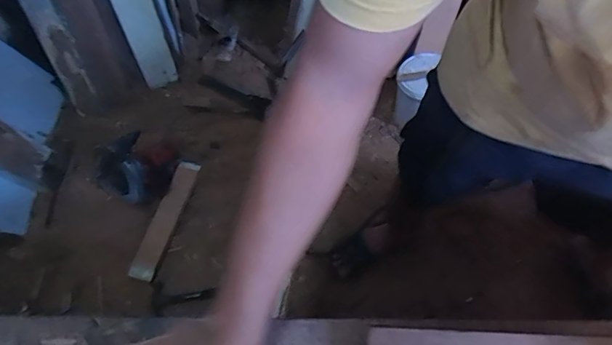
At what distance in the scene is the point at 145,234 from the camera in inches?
48.85

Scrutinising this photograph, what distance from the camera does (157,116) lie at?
56.12 inches

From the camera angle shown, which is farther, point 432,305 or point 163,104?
point 163,104

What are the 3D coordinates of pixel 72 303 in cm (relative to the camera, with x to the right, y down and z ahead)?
(-66.5, 37.1, 116.5)

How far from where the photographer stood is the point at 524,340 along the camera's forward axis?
46.5 cm

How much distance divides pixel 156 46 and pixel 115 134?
347 millimetres

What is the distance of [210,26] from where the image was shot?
5.074ft

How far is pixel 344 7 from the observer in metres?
0.27

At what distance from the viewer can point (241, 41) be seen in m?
1.51

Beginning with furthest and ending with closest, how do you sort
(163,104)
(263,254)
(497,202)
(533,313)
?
(163,104)
(497,202)
(533,313)
(263,254)

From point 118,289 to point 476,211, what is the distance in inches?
42.32

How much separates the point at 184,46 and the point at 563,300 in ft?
4.91

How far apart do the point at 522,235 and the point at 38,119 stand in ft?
5.83

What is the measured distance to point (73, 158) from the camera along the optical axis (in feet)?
4.71

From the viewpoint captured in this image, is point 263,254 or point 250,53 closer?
point 263,254

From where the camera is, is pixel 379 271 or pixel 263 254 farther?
pixel 379 271

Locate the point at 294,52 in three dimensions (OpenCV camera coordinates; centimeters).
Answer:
(-4.3, -43.0, 146.4)

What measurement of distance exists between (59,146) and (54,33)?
0.36 metres

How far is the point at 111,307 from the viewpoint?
3.722 ft

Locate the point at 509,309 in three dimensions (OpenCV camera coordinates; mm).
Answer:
(562, 378, 1129)

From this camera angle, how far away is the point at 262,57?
1512 millimetres

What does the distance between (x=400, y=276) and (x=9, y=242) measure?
3.946 ft

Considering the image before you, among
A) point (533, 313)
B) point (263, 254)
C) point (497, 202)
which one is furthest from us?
point (497, 202)
